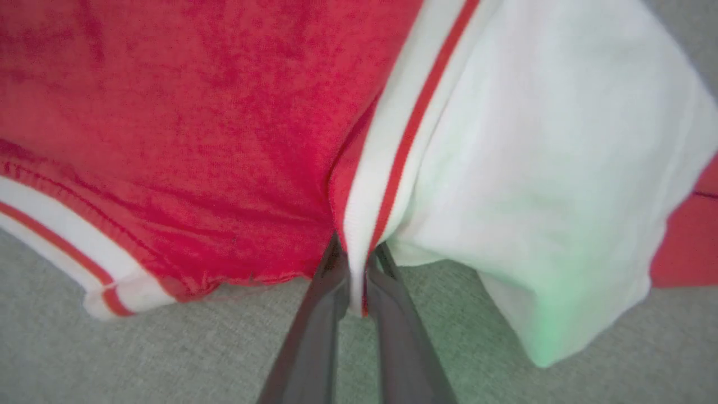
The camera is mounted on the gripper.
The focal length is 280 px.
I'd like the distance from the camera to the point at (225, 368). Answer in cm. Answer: roughly 10 cm
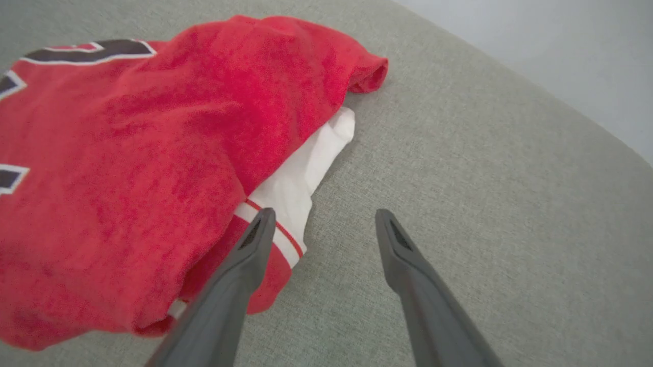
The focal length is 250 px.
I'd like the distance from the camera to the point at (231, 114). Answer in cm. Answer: roughly 13 cm
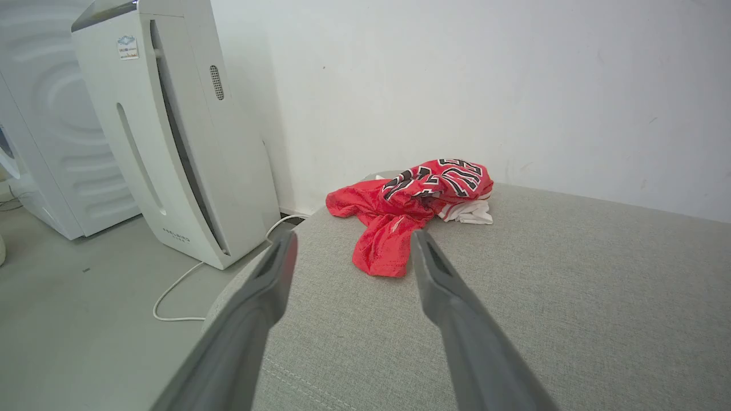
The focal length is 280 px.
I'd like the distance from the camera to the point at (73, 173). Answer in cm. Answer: roughly 103 cm
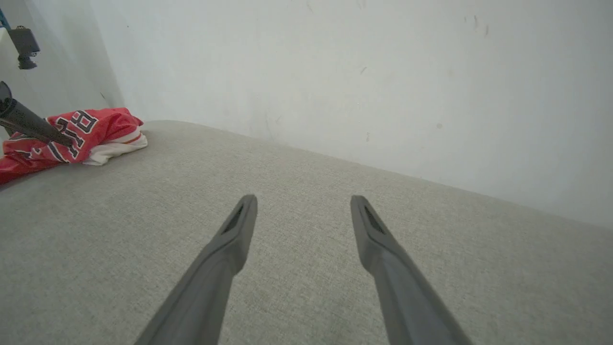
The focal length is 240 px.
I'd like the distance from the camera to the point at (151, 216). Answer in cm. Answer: roughly 23 cm
